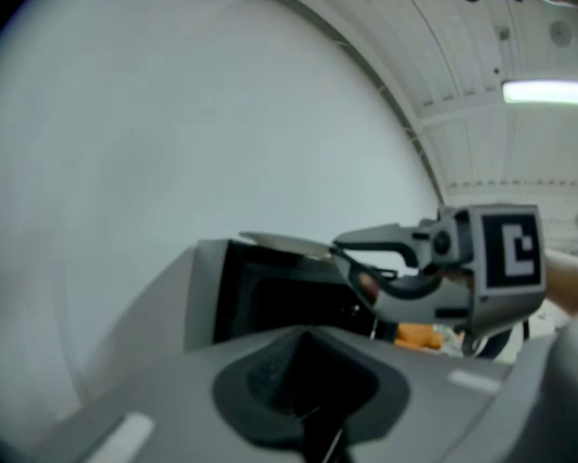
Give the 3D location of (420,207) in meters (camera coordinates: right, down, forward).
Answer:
(1.511, -0.308, 1.551)

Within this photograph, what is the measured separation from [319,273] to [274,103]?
703 millimetres

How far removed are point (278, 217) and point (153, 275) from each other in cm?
43.4

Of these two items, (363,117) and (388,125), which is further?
(388,125)

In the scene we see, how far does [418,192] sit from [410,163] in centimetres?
34.9

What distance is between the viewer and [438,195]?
2310mm

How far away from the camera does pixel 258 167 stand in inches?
21.73

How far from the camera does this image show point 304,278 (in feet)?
0.684

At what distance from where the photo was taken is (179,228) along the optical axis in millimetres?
419

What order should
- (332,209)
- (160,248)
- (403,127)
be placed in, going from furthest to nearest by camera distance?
1. (403,127)
2. (332,209)
3. (160,248)

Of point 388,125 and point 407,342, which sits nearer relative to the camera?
point 407,342

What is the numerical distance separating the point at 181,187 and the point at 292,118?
528mm

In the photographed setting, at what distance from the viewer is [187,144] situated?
41.7 centimetres

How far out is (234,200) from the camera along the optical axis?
1.652 feet

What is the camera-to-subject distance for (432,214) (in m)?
1.931

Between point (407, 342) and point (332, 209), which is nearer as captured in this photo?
point (332, 209)

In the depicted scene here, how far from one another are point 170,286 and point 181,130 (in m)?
0.446

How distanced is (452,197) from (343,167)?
10.199 feet

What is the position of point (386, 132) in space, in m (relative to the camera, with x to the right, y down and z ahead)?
(0.826, -0.881, 1.173)

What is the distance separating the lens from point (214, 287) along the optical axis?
0.155 metres

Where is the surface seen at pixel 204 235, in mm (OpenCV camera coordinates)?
(-250, 10, 458)

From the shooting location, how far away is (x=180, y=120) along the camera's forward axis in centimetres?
39.8

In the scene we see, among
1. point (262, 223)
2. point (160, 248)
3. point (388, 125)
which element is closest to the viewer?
point (160, 248)
